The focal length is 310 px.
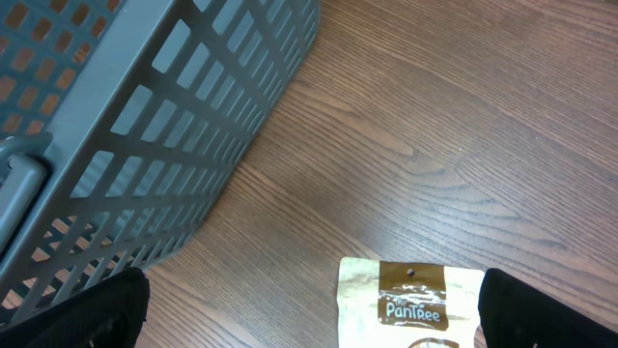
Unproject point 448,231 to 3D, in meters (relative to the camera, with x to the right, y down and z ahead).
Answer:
(0.155, 0.063, 0.351)

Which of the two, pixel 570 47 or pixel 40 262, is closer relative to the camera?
pixel 40 262

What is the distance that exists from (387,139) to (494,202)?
0.138 metres

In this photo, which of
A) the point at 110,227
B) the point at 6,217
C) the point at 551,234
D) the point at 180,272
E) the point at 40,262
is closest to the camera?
the point at 6,217

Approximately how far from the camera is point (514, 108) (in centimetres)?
35.5

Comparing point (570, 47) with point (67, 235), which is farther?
point (570, 47)

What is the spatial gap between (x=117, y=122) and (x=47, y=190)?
43mm

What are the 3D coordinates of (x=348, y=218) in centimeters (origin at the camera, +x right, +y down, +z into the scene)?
(4.4, 5.1, 36.5)

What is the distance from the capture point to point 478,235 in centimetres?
34.7

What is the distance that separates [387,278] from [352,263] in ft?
0.136

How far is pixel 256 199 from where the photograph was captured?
1.248ft

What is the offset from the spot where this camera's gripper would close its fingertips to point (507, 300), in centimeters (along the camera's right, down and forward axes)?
(4.7, -0.5, -2.3)

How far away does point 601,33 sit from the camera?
351 mm

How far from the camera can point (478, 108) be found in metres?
0.359

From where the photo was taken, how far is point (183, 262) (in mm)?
385

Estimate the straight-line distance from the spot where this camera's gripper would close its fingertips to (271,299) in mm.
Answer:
298

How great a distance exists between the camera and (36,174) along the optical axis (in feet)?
0.399

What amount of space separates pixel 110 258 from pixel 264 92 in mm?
188

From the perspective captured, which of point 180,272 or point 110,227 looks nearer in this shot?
point 110,227

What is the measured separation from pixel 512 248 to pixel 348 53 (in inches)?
11.50

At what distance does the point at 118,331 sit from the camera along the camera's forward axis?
0.082 metres

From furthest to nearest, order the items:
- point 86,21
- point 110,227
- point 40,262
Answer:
point 86,21
point 110,227
point 40,262

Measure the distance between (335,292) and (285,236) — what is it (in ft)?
0.283

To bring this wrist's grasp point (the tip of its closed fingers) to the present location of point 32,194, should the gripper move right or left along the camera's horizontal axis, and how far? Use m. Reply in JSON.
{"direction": "left", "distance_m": 0.110}

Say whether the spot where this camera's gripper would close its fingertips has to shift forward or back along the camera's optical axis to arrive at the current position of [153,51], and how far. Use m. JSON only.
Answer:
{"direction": "forward", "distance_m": 0.041}

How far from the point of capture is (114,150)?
153 mm

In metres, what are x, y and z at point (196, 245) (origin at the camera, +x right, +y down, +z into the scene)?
(-0.140, 0.086, 0.385)
